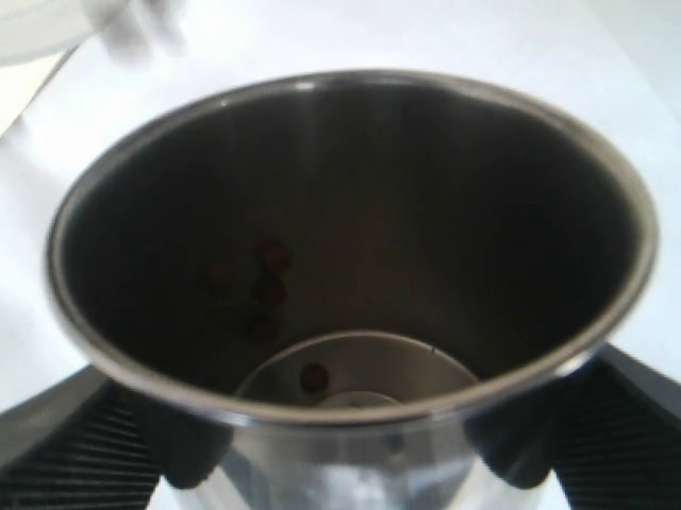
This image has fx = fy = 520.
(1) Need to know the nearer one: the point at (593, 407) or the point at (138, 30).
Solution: the point at (593, 407)
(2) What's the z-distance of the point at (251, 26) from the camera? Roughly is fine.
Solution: approx. 35 centimeters
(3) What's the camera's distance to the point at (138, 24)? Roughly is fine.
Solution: approx. 38 centimeters
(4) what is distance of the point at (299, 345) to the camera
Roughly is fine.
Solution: approx. 14 centimeters
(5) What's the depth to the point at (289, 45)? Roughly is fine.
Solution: approx. 34 centimeters
